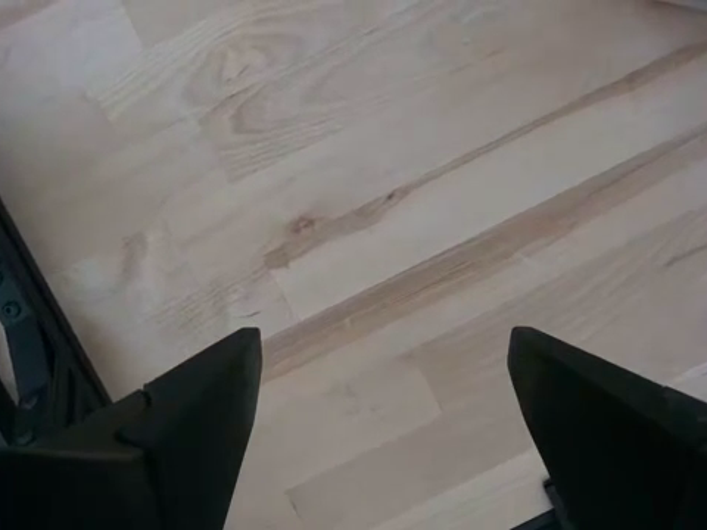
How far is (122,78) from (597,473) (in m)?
0.309

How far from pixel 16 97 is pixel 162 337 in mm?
169

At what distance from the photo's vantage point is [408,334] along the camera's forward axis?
0.302m

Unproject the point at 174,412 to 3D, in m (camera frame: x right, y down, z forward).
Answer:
(-0.025, 0.021, 0.066)

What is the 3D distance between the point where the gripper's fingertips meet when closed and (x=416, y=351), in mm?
199

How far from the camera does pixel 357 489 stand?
0.309 metres

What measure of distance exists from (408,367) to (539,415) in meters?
0.213

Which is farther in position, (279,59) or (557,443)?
(279,59)

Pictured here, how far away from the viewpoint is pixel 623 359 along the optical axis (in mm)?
307

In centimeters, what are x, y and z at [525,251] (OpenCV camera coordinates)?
(10.7, -0.9, 30.0)

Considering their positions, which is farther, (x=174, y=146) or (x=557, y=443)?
(x=174, y=146)

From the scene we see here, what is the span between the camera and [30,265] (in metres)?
0.283

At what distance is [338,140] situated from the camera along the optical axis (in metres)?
0.290

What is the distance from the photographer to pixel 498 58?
0.950 ft

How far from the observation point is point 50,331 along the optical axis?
0.271 meters

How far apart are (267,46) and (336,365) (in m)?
0.200

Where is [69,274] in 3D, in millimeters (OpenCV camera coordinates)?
(-176, 6, 291)

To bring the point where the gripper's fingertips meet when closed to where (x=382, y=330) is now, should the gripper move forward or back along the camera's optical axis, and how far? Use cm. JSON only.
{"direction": "forward", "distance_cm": 19.1}

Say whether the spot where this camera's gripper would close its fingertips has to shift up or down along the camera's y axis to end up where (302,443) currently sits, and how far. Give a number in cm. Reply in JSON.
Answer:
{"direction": "down", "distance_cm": 9.5}

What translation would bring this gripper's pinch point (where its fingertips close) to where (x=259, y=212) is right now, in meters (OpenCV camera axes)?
(-0.066, -0.052, 0.183)

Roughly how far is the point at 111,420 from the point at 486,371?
0.273 metres

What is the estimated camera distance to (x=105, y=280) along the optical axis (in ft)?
0.959

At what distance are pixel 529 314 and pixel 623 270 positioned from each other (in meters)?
0.066

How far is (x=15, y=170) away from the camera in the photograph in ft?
0.936
